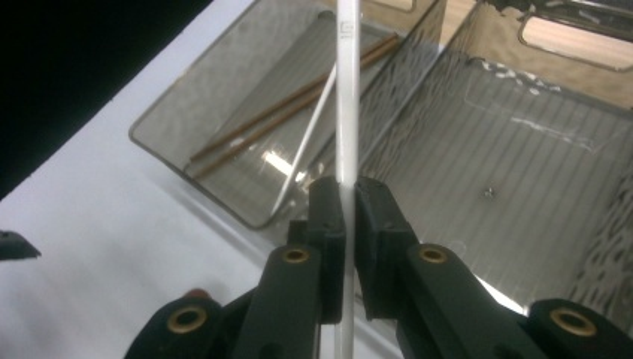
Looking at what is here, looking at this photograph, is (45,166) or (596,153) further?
(45,166)

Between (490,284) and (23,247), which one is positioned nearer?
(23,247)

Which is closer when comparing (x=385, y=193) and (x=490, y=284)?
(x=385, y=193)

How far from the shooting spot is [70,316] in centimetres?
28.8

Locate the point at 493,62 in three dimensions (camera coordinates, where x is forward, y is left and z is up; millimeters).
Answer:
(309, -170, 113)

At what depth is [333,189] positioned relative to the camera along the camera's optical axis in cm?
9.9

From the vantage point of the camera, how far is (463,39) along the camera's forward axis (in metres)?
0.27

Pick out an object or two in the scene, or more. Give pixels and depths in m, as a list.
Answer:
- white chopstick [347, 90]: 0.102 m

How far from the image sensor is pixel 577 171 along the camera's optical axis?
25.6cm

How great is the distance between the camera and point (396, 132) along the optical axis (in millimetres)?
238

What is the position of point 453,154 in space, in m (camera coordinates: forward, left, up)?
(0.281, -0.119, 0.022)

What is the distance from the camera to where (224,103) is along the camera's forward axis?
0.34 metres

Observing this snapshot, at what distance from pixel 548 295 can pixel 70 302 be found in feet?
1.29

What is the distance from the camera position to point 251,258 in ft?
0.92

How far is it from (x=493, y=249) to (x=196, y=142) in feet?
0.93

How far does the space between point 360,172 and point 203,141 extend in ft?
0.62

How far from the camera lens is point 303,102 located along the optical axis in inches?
12.85

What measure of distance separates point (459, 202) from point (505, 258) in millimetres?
52
